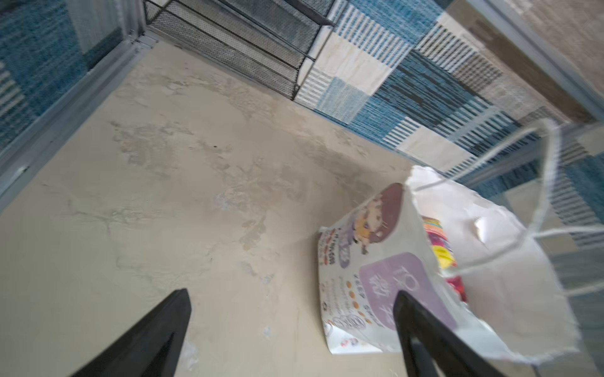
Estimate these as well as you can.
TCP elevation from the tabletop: 10.9 inches
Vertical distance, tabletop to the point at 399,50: 9.0 inches
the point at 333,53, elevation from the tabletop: 5.8 inches
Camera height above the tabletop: 14.7 inches
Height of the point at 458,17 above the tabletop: 13.1 inches
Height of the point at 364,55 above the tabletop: 7.1 inches
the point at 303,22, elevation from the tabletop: 7.0 inches
